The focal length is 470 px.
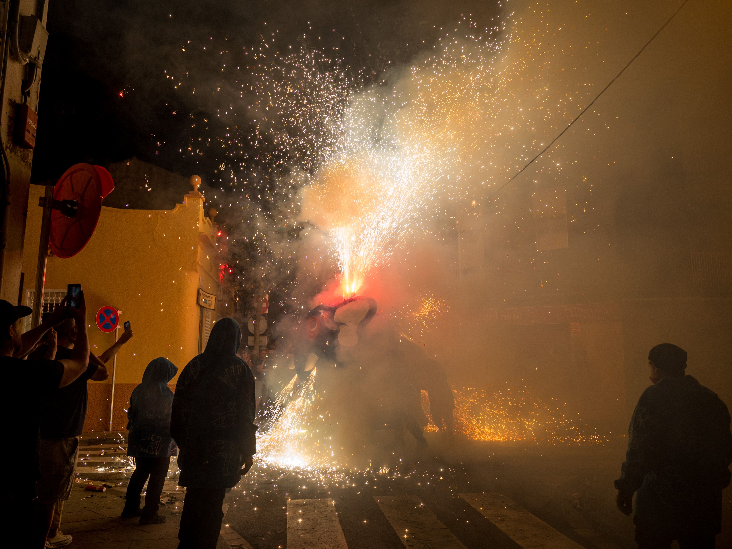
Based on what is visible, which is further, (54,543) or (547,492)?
(547,492)

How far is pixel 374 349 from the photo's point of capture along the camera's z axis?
26.9 ft

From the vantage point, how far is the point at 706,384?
8891 millimetres

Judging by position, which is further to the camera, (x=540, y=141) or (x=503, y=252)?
(x=503, y=252)

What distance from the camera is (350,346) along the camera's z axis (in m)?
8.09

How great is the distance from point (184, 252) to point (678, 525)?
11382mm

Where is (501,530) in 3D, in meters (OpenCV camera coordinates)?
(1.29, 2.42, 4.46)

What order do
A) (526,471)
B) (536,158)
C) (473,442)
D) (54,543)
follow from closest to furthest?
1. (54,543)
2. (526,471)
3. (473,442)
4. (536,158)

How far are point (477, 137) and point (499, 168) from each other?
2.40 meters

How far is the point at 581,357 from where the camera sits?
14.6 metres

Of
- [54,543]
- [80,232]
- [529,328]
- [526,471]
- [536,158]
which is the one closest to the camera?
[54,543]

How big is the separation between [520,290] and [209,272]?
10.2 meters

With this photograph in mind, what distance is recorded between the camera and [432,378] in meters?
8.68

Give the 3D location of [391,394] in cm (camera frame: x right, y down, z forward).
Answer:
(42, 200, 787)

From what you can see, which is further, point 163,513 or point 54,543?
point 163,513

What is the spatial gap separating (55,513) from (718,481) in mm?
4720

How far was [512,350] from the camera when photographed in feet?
51.8

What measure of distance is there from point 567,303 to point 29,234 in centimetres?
1486

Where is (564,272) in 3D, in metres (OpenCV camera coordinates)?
(6.28, -0.08, 14.91)

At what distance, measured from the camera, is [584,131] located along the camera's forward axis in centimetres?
1222

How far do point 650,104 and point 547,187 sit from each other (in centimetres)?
455

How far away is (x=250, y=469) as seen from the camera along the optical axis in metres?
6.99

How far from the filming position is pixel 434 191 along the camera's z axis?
499 inches
